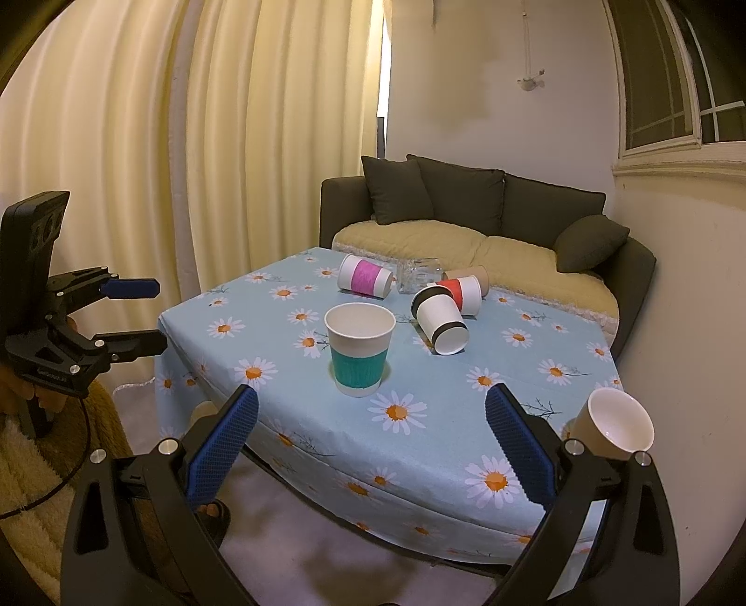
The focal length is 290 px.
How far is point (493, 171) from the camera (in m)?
1.218
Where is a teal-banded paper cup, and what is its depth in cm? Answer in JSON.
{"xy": [355, 367], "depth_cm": 29.4}
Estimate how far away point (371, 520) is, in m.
0.321
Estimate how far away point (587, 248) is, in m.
0.810
